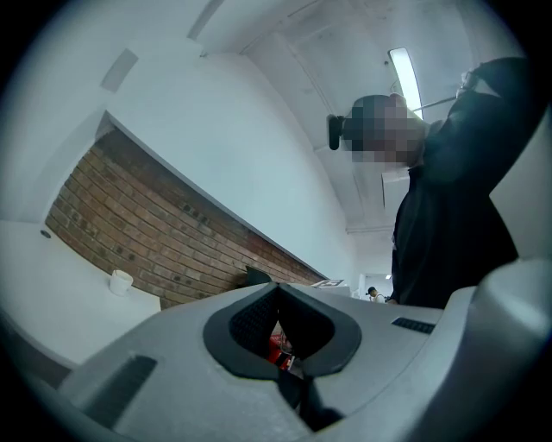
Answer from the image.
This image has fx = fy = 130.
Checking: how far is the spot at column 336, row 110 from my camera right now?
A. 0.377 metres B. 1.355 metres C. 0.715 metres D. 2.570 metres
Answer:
B
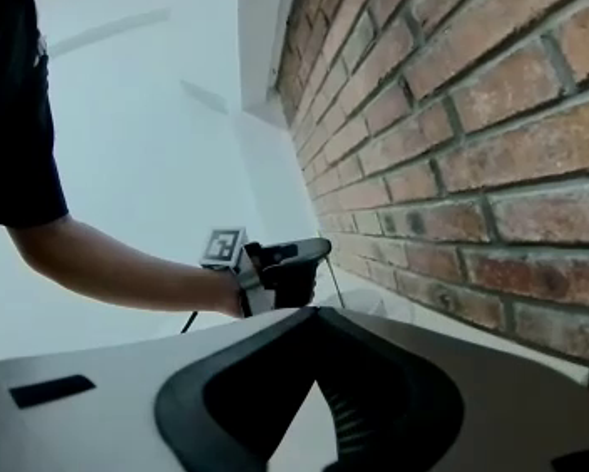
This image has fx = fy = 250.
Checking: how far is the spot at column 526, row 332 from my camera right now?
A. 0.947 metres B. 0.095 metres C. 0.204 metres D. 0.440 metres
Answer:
C
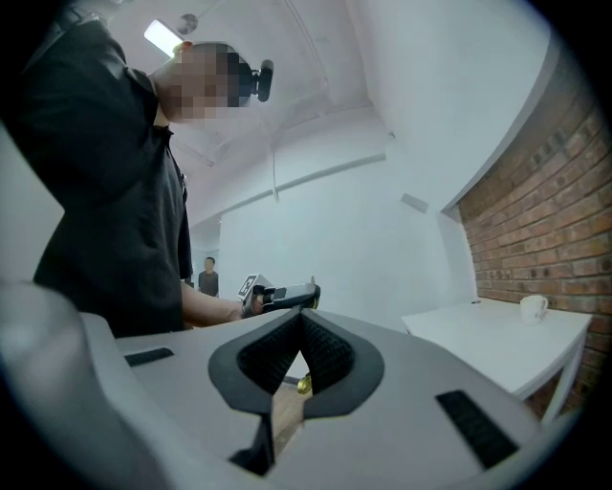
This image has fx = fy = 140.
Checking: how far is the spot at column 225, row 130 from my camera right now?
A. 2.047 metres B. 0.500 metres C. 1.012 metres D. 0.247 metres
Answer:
A
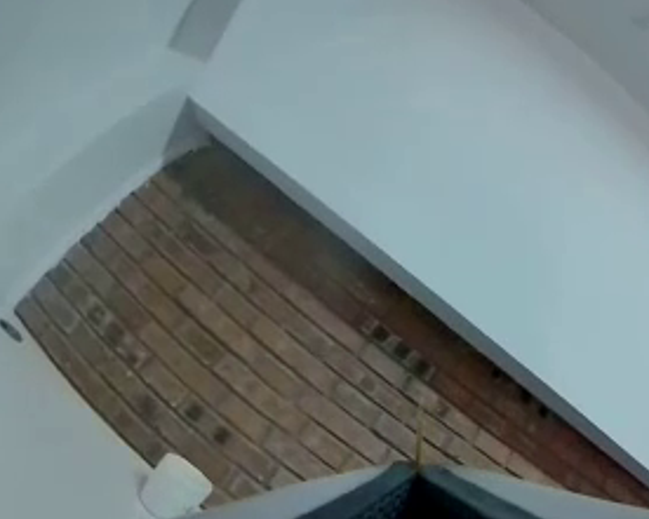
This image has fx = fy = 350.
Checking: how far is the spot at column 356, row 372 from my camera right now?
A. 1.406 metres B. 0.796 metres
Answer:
B
